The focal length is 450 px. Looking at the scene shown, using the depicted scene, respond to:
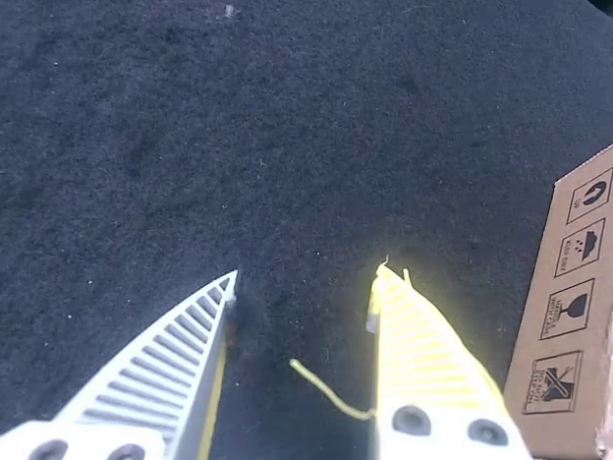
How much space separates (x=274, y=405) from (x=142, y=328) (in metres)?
0.054

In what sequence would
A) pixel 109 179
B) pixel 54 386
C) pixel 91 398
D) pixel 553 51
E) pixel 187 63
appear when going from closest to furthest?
1. pixel 91 398
2. pixel 54 386
3. pixel 109 179
4. pixel 187 63
5. pixel 553 51

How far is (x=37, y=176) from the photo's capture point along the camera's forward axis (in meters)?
0.171

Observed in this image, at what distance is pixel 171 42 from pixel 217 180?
7.9 cm

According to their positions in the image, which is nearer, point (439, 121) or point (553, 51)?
point (439, 121)

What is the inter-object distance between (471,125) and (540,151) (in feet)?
0.136

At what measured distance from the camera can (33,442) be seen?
0.069 m

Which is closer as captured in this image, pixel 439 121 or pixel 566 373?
pixel 566 373

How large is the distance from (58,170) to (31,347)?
0.225 feet

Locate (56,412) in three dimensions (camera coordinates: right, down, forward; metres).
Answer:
(-0.079, 0.058, 0.141)

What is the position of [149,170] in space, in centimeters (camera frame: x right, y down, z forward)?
(-6.5, -2.5, 18.4)

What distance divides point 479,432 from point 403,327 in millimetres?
35

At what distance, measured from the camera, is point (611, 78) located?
11.55 inches

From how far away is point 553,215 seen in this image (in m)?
0.224

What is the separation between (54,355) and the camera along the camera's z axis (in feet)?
0.483

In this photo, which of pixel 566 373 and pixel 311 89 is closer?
pixel 566 373

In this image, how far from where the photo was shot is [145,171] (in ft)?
0.601

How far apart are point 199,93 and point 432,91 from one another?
0.125 metres

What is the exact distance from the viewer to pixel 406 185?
0.214 metres

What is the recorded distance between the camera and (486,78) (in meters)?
0.260

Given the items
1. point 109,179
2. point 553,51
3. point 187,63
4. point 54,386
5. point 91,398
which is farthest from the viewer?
point 553,51

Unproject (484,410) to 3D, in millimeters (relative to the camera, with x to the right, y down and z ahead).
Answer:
(33, 33, 85)

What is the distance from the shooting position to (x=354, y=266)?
190 mm
